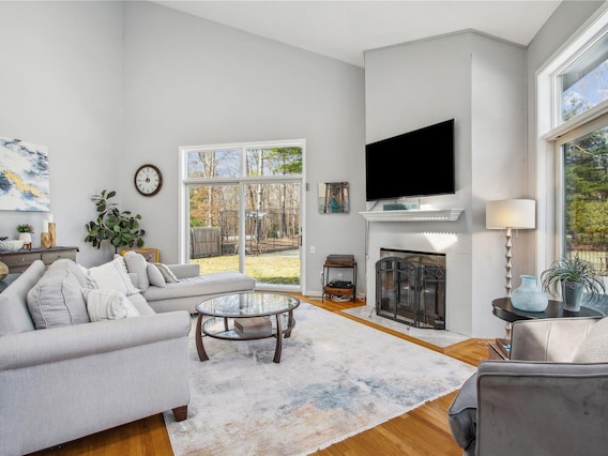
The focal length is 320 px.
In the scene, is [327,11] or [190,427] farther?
[327,11]

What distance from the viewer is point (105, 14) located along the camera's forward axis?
5614 mm

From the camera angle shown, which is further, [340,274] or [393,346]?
[340,274]

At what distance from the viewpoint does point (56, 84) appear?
492cm

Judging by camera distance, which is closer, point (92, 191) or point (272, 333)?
point (272, 333)

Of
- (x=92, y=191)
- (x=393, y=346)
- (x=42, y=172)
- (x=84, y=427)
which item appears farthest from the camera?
(x=92, y=191)

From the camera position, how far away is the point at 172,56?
5.77m

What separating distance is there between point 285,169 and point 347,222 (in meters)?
1.39

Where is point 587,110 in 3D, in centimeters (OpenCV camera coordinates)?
(227, -94, 249)

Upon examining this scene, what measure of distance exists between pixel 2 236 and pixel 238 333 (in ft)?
11.8

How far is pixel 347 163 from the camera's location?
202 inches

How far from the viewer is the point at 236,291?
4.19m

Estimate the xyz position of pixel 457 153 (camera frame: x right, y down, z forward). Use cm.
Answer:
(168, -81, 343)

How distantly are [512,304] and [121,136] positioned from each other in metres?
6.46

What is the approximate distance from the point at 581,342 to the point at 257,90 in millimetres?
5367

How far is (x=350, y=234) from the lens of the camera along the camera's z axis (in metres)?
5.15

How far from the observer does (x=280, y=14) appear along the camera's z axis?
439 cm

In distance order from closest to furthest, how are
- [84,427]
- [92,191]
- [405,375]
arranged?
[84,427], [405,375], [92,191]

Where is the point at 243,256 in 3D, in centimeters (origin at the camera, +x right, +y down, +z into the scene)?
(-106, 50, 569)

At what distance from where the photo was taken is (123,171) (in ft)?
19.5

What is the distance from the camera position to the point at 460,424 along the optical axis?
117cm

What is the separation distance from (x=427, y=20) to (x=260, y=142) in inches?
118

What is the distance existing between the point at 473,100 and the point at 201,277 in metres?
3.85
